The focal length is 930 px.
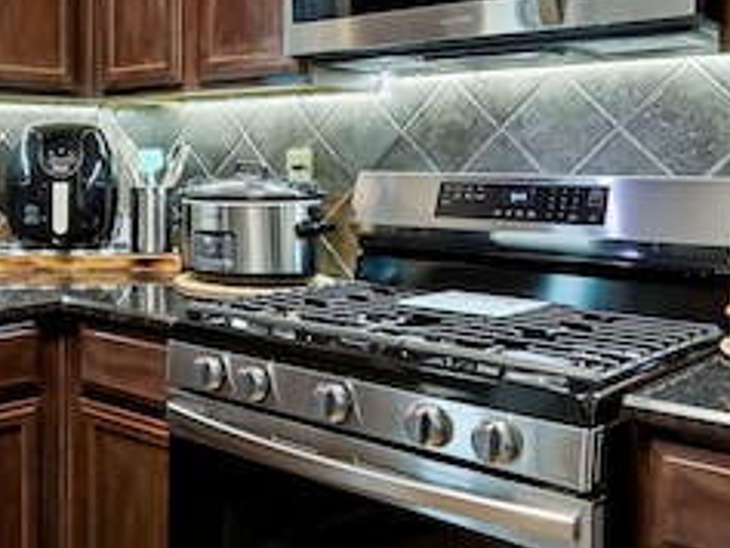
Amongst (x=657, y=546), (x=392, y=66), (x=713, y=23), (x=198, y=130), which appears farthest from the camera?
(x=198, y=130)

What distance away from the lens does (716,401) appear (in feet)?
4.57

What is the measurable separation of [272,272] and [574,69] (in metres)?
0.80

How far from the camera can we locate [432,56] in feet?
6.73

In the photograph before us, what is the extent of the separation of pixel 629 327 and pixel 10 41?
64.8 inches

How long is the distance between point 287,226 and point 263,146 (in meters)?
0.50

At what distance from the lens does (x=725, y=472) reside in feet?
4.41

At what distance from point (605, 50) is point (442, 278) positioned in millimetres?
608

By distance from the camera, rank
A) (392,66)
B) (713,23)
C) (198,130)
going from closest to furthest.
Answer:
(713,23)
(392,66)
(198,130)

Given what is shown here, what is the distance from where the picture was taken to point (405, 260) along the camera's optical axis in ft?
7.46

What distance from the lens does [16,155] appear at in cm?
241

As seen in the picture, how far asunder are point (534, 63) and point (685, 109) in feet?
0.99

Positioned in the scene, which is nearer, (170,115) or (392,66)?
(392,66)

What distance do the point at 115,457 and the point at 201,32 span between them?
1.06 m

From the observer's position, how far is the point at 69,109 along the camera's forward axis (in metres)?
2.83

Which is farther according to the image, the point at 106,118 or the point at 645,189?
the point at 106,118

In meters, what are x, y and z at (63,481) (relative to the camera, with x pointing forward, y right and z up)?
(2.09, -0.69, -0.47)

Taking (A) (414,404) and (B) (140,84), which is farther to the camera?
(B) (140,84)

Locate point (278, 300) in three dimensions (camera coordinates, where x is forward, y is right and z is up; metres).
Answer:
(1.92, -0.18, -0.05)

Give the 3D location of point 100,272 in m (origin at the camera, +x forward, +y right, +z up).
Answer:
(2.37, -0.69, 0.00)

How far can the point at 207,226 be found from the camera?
2.20 m

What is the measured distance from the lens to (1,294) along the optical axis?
6.69ft

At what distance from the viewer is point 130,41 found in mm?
2442
